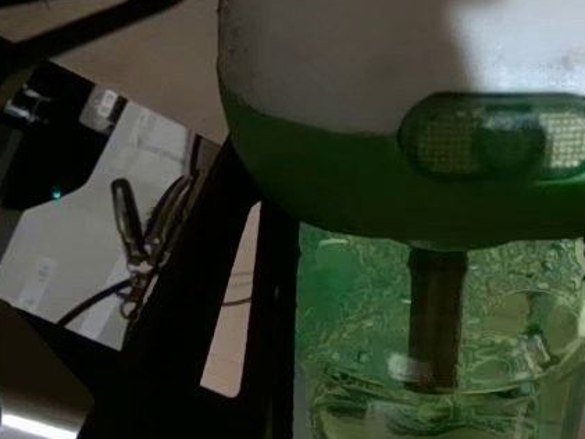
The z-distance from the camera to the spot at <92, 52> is 20.7 centimeters.
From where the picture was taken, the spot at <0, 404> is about 37.3 centimeters away.
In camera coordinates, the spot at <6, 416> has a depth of 37.3 centimeters.
